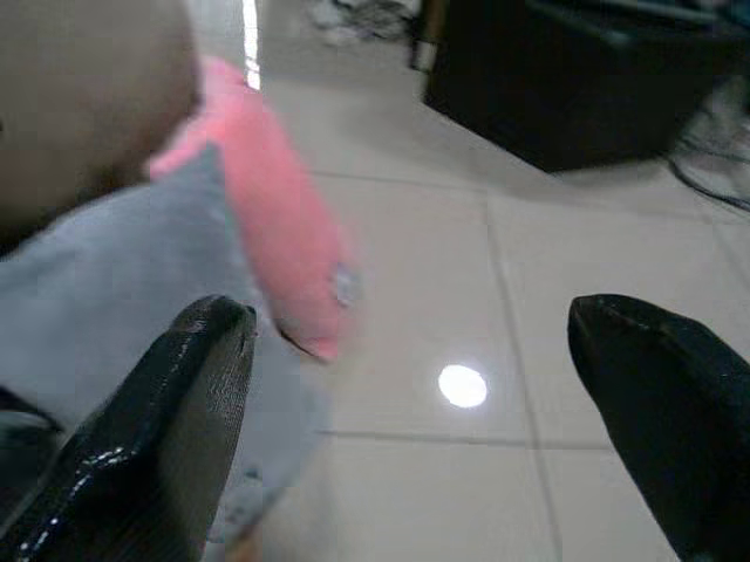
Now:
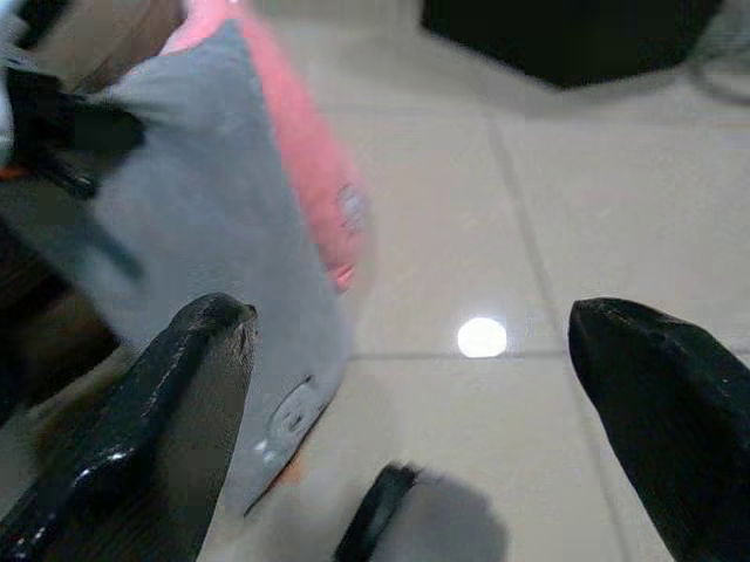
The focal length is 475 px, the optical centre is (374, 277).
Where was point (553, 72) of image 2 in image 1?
[545, 154]
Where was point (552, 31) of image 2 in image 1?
[546, 118]
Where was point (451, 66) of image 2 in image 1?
[450, 139]
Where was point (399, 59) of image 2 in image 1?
[400, 128]
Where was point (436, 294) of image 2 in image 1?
[417, 371]
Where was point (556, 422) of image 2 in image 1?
[523, 512]
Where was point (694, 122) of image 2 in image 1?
[673, 214]
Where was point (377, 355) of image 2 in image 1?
[355, 430]
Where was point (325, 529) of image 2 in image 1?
out of view
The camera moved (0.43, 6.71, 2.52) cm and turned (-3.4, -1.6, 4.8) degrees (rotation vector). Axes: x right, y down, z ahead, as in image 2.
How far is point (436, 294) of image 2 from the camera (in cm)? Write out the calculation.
Same point in image 1: (417, 371)
Lens distortion: small
Without the rotation = (417, 371) rotated by (3.4, 1.6, -4.8) degrees = (436, 338)
Parallax in y = 338 - 294 = 44 px
Pixels from centre = 338 - 277 = 61 px
Depth = (focal length · move down - pixels from centre · move ahead) / parallax = (475 · 6.71 - 61 · 2.52) / 44 = (3187.25 - 153.72) / 44 = 3033.53 / 44 = 68.9 cm
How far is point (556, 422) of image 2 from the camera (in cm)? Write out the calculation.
Same point in image 1: (523, 512)
Lens distortion: small
Without the rotation = (523, 512) rotated by (3.4, 1.6, -4.8) degrees = (551, 467)
Parallax in y = 467 - 422 = 45 px
Pixels from centre = 467 - 277 = 190 px
Depth = (focal length · move down - pixels from centre · move ahead) / parallax = (475 · 6.71 - 190 · 2.52) / 45 = (3187.25 - 478.8) / 45 = 2708.45 / 45 = 60.2 cm
